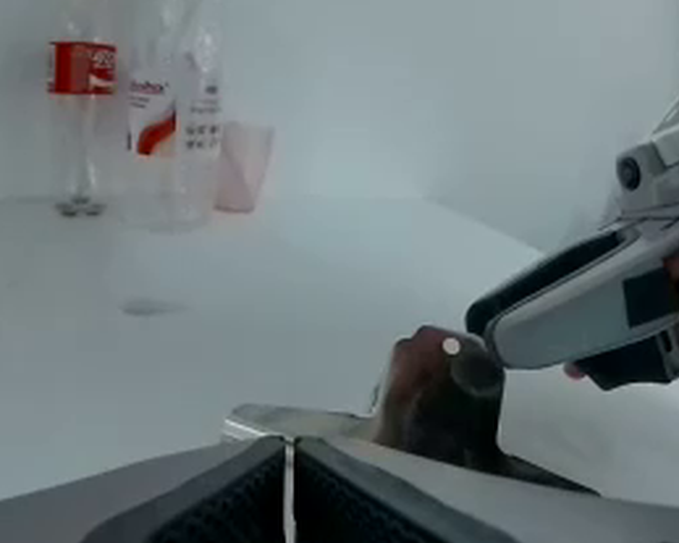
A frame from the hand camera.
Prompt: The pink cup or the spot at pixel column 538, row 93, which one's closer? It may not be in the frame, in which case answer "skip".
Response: It looks like the pink cup is nearer.

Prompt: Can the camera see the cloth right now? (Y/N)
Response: N

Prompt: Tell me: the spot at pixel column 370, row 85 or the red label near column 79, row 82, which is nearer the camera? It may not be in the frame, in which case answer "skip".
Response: It's the red label near column 79, row 82.

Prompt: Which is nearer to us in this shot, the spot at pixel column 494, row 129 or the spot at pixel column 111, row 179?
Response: The closer one is the spot at pixel column 111, row 179.

